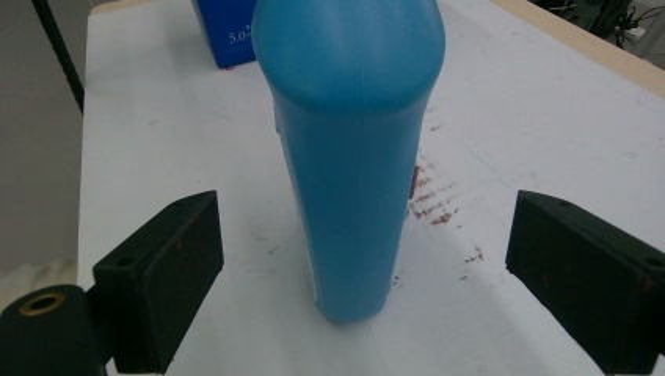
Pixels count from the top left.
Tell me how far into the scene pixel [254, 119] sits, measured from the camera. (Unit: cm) 31.1
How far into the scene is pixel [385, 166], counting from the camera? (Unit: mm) 96
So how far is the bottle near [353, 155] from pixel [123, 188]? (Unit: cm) 24.2
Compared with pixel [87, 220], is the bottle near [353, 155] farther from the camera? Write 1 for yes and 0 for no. 0
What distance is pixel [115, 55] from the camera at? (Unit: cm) 39.3
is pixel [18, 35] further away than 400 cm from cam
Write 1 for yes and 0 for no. 0
